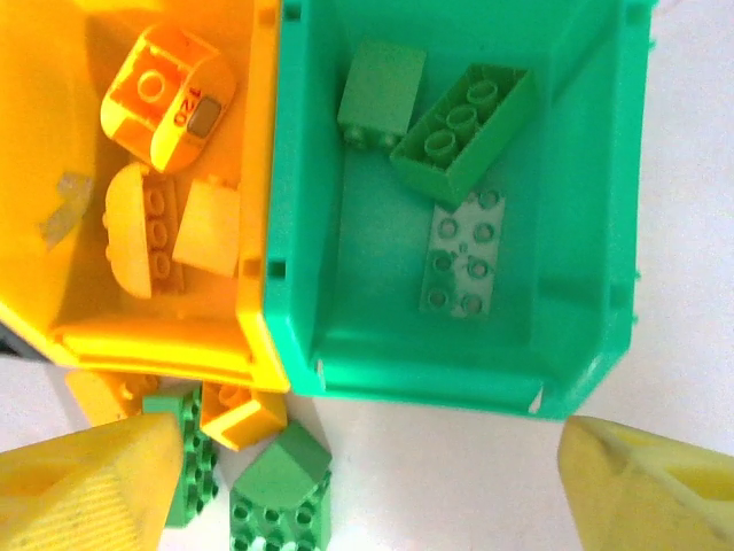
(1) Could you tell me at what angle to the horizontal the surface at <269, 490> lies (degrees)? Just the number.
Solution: 1
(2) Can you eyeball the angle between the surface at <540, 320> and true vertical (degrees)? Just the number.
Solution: 5
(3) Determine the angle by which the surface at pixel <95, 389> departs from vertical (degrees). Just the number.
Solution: 88
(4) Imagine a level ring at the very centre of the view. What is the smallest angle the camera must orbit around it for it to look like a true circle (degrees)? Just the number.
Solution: 8
